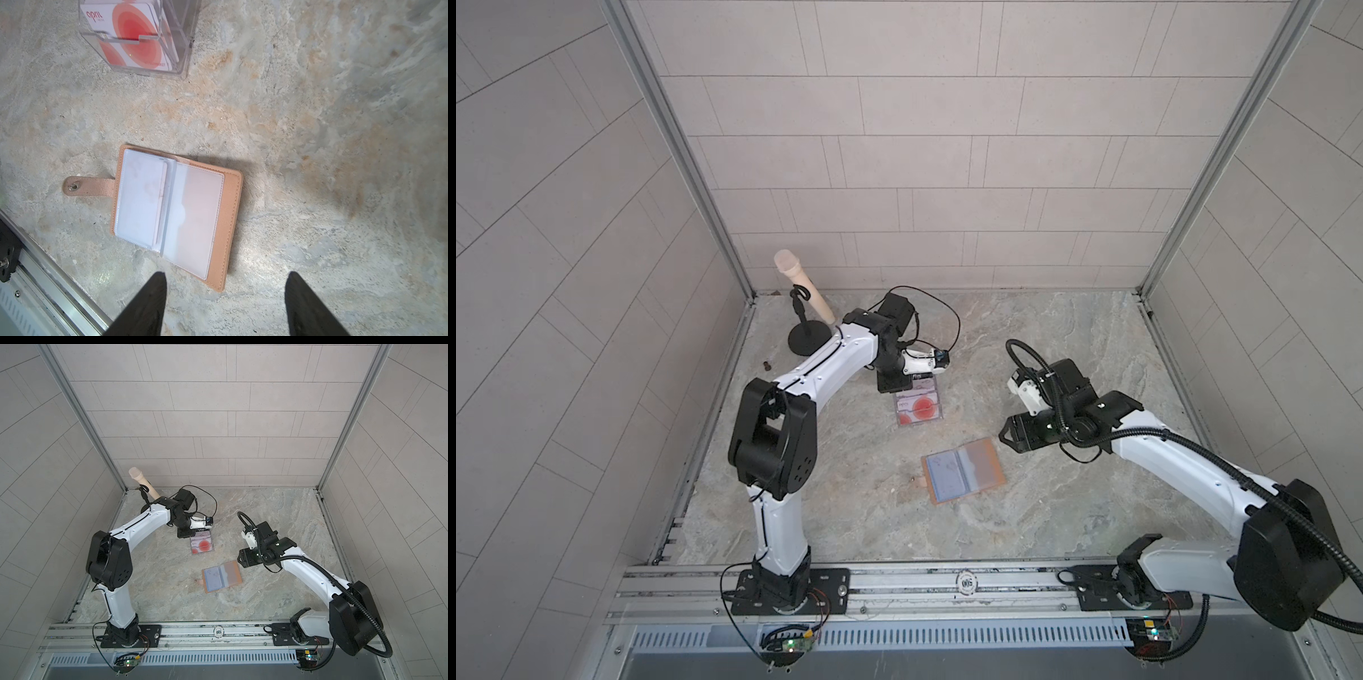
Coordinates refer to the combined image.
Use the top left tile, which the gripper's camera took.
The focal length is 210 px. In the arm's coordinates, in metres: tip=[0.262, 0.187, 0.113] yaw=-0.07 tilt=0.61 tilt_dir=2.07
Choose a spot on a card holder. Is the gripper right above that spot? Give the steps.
Card holder: at (199, 211)
Going straight down, the gripper lands at: (263, 227)
Gap right in the picture ≈ -0.058 m
Gap up in the picture ≈ 0.012 m
Picture right, in the arm's axes = (cos(yaw), sin(yaw)) = (cos(-0.07), sin(-0.07)) = (0.998, -0.070)
Picture up, in the arm's axes = (-sin(yaw), cos(yaw)) = (0.070, 0.998)
Move = gap right · picture right + gap up · picture up = -0.058 · (0.998, -0.070) + 0.012 · (0.070, 0.998) = (-0.057, 0.016) m
New position = tip + move = (0.262, 0.187) + (-0.057, 0.016) = (0.205, 0.203) m
Length of the move = √((-0.057)² + 0.016²) = 0.059 m
Lined up (within 0.02 m)? 0.059 ≥ 0.02, so no
